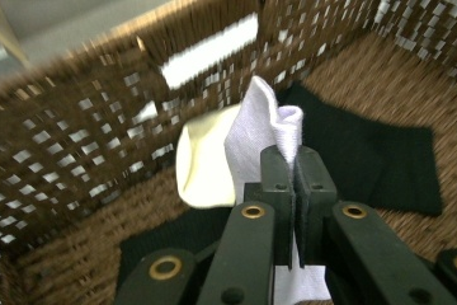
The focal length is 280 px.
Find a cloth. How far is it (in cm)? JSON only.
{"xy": [206, 189], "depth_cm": 19.7}
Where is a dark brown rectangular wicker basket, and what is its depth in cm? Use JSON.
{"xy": [415, 62], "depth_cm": 26.5}
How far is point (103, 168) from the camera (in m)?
0.19
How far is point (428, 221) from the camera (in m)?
0.20
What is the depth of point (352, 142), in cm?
18.7
